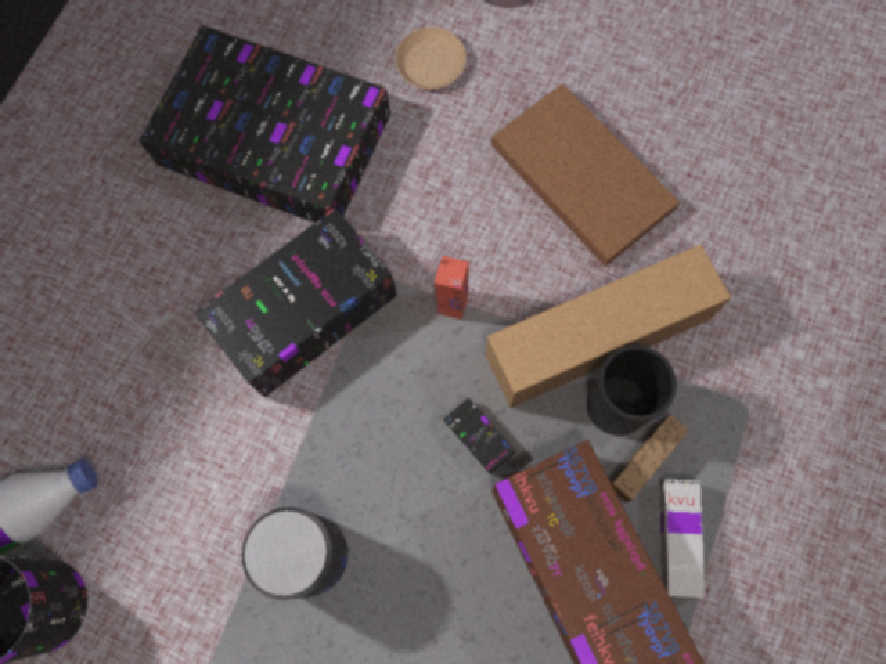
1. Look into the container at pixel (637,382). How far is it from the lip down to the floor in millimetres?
approx. 99 mm
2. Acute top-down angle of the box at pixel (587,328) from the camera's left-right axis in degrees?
approx. 24 deg
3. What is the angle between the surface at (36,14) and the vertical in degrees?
approx. 0 deg
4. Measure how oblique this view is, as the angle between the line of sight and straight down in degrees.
approx. 16 deg
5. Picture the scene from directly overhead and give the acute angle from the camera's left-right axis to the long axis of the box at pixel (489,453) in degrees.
approx. 49 deg
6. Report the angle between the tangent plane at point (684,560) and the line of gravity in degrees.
approx. 90 deg
